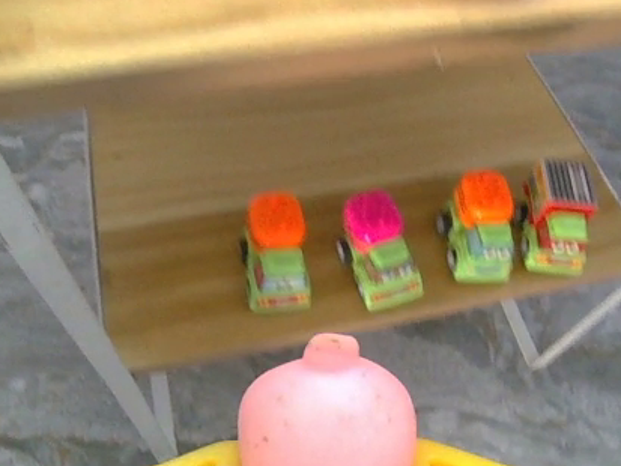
Checking: how far is the surface at (269, 295) from my camera right now?
=> 10.9 in
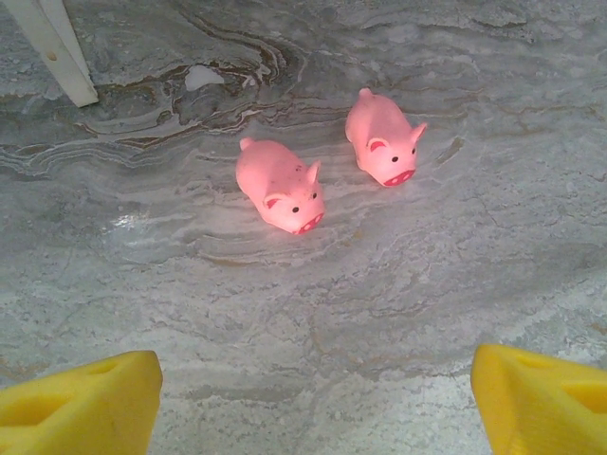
Checking: how far is the surface at (505, 175) from my camera right now?
=> 8.2 in
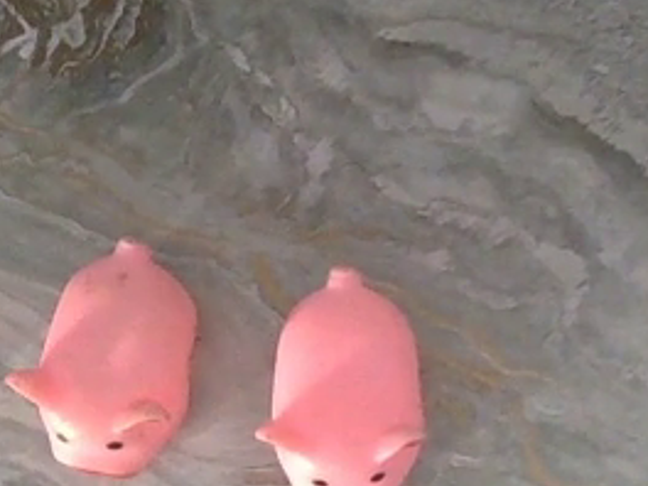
Checking: how far is the surface at (273, 136) from my camera right now?
=> 8.9 in
